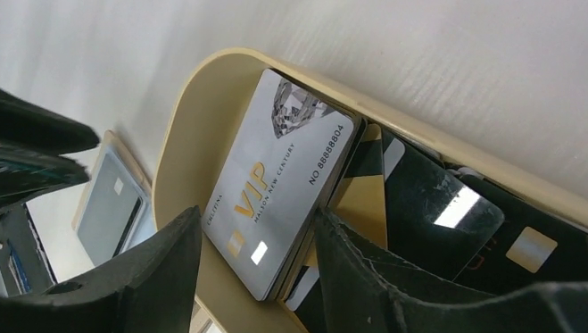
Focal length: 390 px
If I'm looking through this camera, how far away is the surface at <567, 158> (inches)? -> 4.8 inches.
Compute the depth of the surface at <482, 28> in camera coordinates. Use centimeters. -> 13.5 centimeters.
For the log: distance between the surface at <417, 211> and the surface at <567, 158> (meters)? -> 0.045 meters.
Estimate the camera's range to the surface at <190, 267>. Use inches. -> 4.7 inches.
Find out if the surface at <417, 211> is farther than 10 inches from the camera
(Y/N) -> N.
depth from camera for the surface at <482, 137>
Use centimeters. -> 13.5 centimeters.
